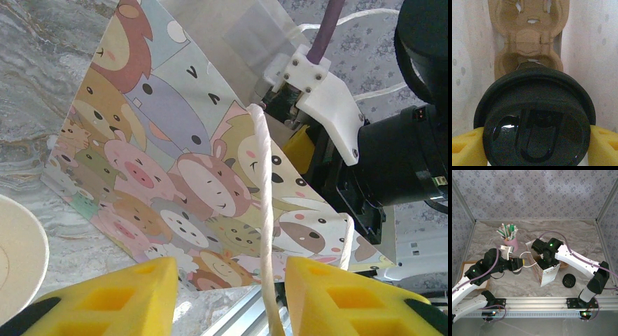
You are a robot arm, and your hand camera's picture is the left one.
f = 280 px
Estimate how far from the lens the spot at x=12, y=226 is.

Maybe 0.198 meters.

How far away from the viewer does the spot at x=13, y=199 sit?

The spot at x=13, y=199 sits about 0.277 meters away.

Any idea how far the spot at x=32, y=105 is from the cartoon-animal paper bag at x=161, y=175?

Roughly 0.232 meters in a straight line.

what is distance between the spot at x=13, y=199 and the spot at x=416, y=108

Somewhere around 0.356 meters.

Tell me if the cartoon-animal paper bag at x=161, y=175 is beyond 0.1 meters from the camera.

Yep

